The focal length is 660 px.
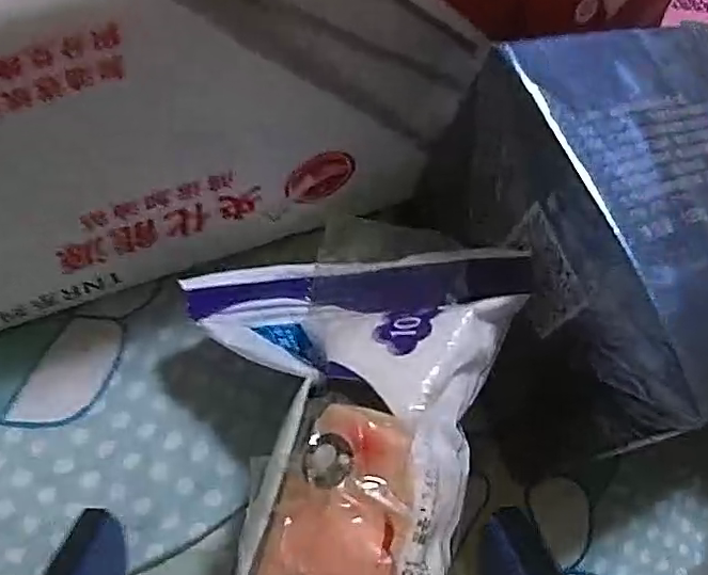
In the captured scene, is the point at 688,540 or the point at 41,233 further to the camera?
the point at 688,540

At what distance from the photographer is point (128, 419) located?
0.411 ft

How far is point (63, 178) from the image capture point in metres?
0.099

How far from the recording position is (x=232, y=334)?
0.114 meters

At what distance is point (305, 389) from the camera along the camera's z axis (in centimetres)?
10.6

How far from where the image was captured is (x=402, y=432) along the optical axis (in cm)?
9.8

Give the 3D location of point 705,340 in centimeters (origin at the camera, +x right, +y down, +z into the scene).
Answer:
(5.5, 0.7, 9.2)

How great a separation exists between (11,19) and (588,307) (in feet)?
0.321

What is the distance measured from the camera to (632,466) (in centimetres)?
15.2

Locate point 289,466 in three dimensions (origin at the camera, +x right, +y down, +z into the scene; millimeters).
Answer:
(-10, 28, 99)

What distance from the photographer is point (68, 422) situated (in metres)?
0.121

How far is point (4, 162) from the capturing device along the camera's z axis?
9.0 centimetres

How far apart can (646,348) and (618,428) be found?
19 millimetres

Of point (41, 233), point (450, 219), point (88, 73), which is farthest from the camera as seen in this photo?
point (450, 219)

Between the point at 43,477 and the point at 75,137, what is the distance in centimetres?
6.7

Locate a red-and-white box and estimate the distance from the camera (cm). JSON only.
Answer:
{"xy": [141, 29], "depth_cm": 8.5}

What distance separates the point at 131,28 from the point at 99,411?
7.7 cm

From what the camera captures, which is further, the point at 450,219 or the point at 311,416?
the point at 450,219

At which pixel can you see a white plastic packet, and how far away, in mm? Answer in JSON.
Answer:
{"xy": [343, 543], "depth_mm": 92}
